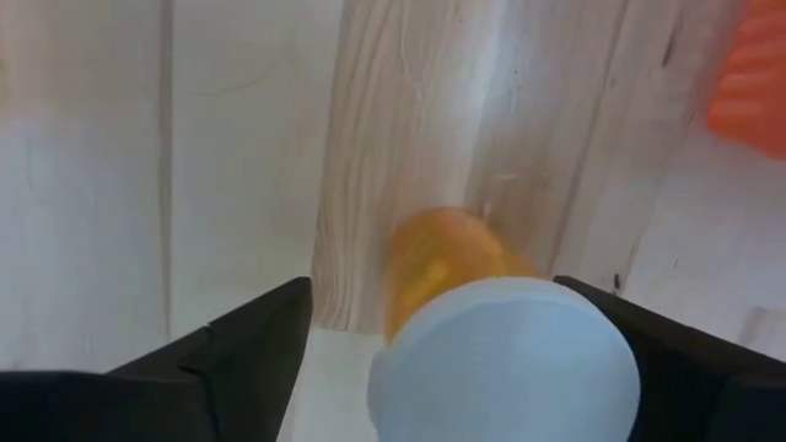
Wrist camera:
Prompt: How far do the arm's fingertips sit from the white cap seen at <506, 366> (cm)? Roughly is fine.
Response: 5

